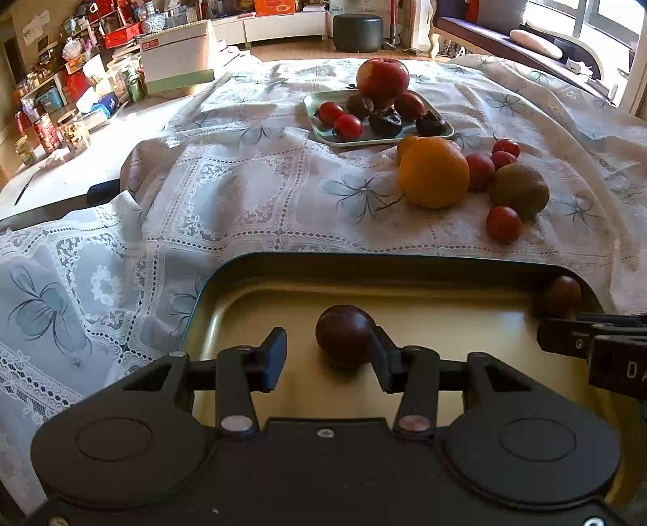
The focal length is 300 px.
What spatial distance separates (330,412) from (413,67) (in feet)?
2.207

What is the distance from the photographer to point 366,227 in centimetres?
25.4

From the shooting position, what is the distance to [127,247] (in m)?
0.287

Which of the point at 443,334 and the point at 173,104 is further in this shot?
the point at 173,104

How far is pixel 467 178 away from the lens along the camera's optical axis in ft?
0.813

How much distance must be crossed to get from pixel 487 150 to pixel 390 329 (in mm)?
271

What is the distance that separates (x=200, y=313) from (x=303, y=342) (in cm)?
6.9

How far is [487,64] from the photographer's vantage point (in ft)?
1.920

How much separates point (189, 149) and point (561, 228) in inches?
17.61

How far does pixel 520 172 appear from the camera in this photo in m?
0.241

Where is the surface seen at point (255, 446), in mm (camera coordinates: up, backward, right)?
(-37, -53, -15)

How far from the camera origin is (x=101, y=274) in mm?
238

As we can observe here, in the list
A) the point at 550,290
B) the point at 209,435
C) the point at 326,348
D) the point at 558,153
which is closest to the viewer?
the point at 209,435

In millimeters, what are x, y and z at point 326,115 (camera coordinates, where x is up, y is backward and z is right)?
(183, -344, -1)

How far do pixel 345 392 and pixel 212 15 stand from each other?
10.917ft

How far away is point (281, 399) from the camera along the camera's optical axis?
169mm

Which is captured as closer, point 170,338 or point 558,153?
point 170,338

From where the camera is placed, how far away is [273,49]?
2021mm

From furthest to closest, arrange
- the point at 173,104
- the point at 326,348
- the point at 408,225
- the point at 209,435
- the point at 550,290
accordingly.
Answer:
the point at 173,104 > the point at 408,225 > the point at 550,290 > the point at 326,348 > the point at 209,435

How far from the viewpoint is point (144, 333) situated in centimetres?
20.9

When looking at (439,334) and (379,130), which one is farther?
(379,130)

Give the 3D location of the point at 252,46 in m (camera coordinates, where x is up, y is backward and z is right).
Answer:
(1.973, -2.164, -0.680)

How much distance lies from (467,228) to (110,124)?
1.026 metres
